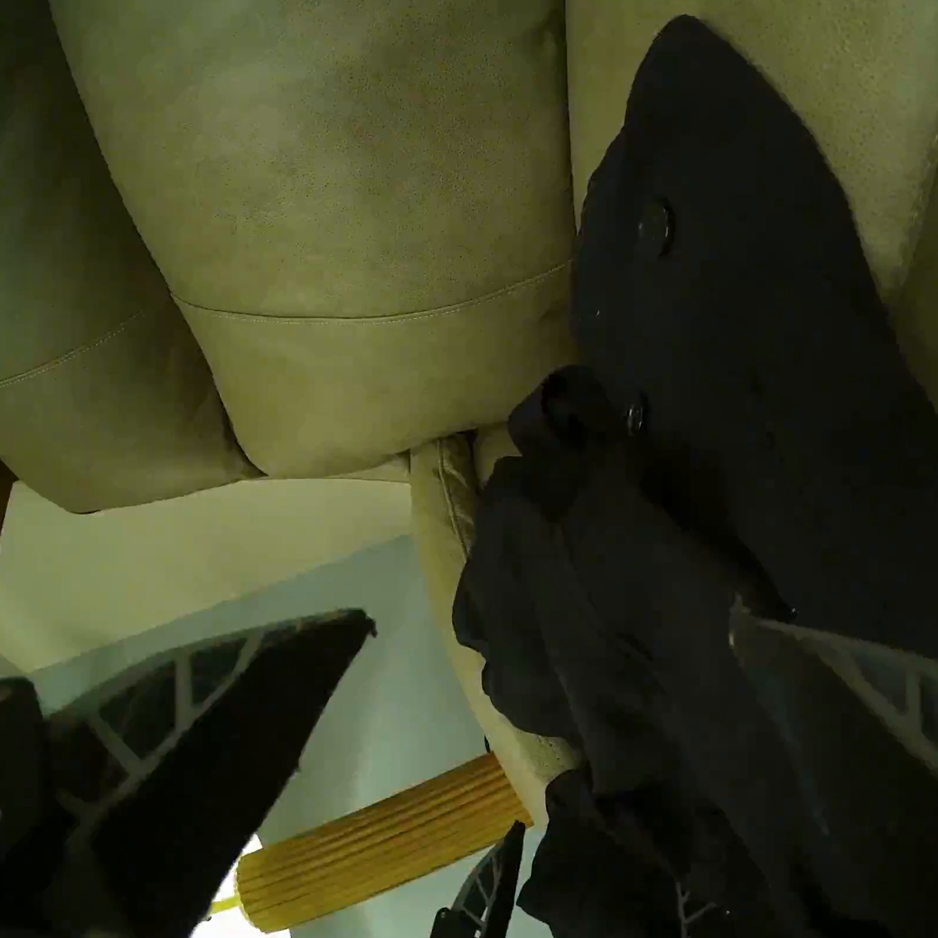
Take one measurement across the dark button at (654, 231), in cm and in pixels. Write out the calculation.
Physical span ≈ 2.4 cm
Edges: (651, 259), (658, 198)
Apparent span = √((658 - 651)² + (259 - 198)²) = 61 px
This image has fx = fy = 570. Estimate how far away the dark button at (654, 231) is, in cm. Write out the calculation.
Distance = focal length · physical span / apparent span = 570 · 2.4 / 61 = 22.4 cm
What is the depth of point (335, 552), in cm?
154.3
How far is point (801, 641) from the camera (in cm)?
8.8
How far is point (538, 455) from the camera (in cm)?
36.1
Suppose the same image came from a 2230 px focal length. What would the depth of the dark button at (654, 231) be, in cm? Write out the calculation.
Distance = focal length · physical span / apparent span = 2230 · 2.4 / 61 = 87.7 cm
